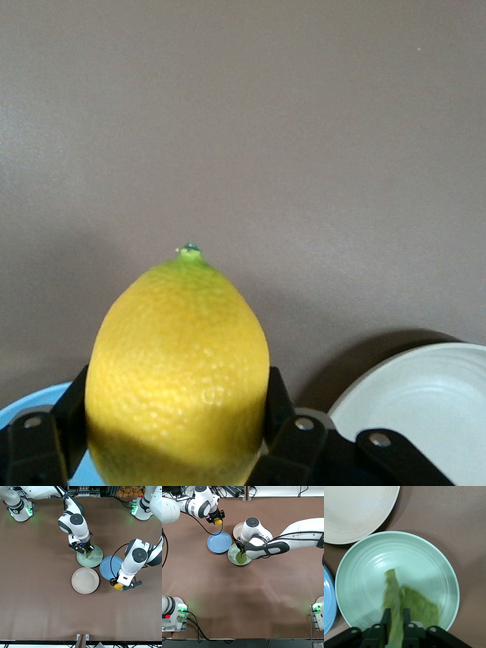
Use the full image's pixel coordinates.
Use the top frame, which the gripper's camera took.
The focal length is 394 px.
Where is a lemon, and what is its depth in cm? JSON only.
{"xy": [176, 375], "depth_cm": 10.6}
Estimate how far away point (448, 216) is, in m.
0.28
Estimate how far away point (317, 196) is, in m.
0.26
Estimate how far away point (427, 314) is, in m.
0.28
